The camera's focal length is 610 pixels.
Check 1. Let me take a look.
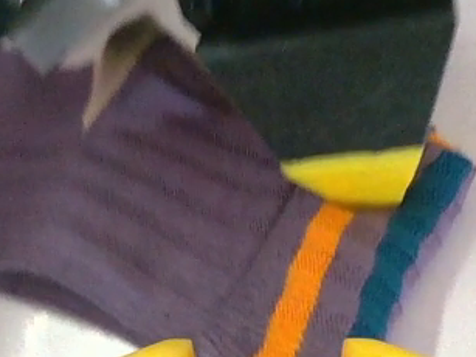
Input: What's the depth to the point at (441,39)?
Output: 12.2 centimeters
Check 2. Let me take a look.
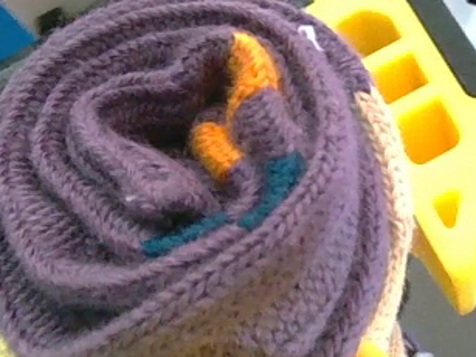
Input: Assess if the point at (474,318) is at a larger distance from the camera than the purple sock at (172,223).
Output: Yep
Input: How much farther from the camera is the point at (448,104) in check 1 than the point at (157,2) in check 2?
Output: 12.5 centimeters
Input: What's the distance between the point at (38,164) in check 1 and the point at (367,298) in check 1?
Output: 11.3 centimeters
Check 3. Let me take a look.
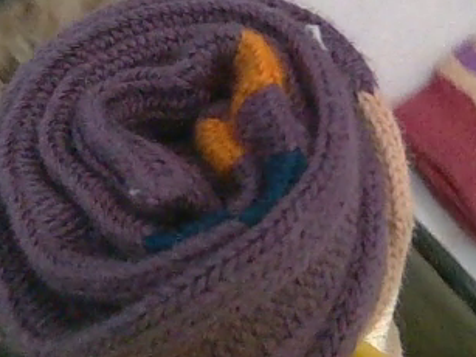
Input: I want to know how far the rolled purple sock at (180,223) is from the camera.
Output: 6.6 centimeters
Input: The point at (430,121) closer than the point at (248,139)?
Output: Nope
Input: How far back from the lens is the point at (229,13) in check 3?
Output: 7.8 centimeters
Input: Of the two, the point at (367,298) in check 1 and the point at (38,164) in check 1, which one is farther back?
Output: The point at (38,164) in check 1
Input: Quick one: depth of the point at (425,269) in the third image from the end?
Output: 18.0 centimeters
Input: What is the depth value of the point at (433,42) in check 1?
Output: 12.2 centimeters
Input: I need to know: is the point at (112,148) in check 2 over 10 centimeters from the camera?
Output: Nope
